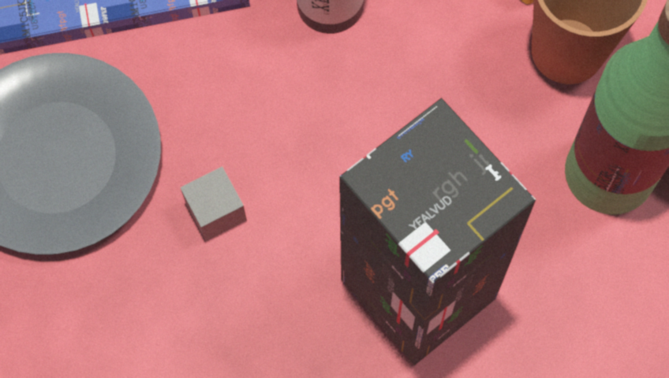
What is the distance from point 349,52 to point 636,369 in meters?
0.285

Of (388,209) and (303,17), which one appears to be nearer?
(388,209)

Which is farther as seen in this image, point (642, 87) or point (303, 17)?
point (303, 17)

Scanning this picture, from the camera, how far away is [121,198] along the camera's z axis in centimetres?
87.0

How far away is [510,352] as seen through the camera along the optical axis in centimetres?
84.5

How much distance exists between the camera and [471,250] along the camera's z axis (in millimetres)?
665

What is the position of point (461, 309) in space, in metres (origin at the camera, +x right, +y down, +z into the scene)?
(0.075, 0.071, 0.791)

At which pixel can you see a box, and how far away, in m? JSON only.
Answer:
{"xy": [429, 229], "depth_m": 0.669}

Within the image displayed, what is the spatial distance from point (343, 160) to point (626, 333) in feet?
0.705

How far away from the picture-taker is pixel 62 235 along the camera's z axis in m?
0.861

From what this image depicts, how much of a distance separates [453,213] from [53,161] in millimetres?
329

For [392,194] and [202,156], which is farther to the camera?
[202,156]

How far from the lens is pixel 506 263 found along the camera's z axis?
0.770 meters

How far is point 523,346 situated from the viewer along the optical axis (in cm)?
84.7

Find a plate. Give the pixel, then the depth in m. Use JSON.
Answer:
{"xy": [71, 152], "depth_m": 0.890}

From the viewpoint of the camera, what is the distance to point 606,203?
85.8 cm

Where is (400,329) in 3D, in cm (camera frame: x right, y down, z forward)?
(4.0, 8.5, 80.4)

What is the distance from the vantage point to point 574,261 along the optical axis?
2.838 feet

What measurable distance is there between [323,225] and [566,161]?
16.6 cm
